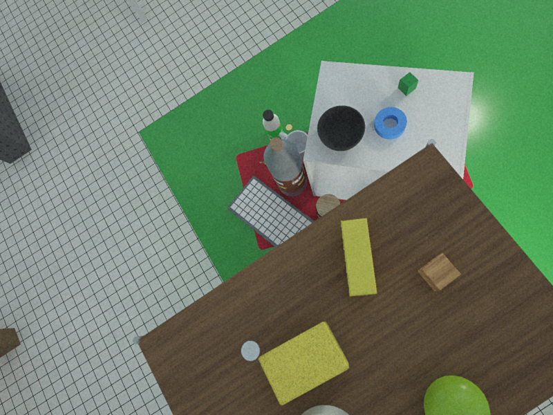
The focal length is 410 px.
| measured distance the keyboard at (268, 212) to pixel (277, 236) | 0.08 m |
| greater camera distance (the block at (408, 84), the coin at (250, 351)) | the block |
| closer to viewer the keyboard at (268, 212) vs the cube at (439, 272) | the cube |
